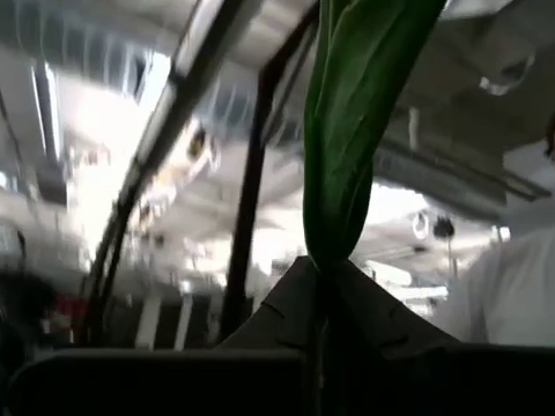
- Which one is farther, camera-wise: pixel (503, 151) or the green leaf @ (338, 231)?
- pixel (503, 151)
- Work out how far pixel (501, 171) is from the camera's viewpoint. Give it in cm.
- about 328.2 centimeters
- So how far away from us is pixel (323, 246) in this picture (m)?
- about 0.100 meters
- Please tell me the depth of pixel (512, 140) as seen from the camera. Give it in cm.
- about 305.8 centimeters
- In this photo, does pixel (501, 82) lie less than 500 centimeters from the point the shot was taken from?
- yes
